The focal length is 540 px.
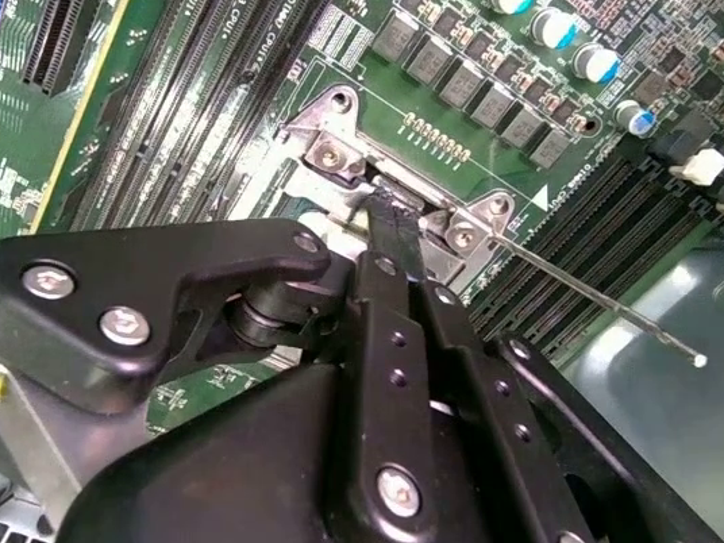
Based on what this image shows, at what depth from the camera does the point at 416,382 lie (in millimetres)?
85

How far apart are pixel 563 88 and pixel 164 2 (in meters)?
0.103

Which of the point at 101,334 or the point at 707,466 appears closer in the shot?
the point at 101,334

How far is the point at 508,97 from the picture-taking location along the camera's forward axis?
138 mm

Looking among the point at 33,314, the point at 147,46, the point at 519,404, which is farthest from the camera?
the point at 147,46

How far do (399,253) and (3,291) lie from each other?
9.2 centimetres

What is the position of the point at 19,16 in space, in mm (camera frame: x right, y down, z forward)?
(-85, -63, 128)

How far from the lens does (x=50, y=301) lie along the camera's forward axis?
0.065 m

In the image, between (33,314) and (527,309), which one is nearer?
(33,314)

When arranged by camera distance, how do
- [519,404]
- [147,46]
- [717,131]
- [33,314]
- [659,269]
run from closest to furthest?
[33,314], [519,404], [147,46], [717,131], [659,269]

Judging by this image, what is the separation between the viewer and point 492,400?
89mm

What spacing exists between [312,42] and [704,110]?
4.26 inches

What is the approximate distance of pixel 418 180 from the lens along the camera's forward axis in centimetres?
15.1

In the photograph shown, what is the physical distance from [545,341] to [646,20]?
10.1 centimetres

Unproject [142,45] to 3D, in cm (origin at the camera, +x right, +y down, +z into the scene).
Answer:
(-5.2, -5.4, 12.4)

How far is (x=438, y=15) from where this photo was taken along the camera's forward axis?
0.132 metres

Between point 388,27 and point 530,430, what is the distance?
9.6cm

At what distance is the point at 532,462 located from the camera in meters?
0.079

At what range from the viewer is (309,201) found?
0.154 metres

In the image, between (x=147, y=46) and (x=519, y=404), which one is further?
(x=147, y=46)

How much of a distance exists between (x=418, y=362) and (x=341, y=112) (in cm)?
8.1

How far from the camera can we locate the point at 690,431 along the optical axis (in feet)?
0.499

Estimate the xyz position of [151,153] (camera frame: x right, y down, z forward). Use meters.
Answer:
(-0.058, -0.033, 0.146)
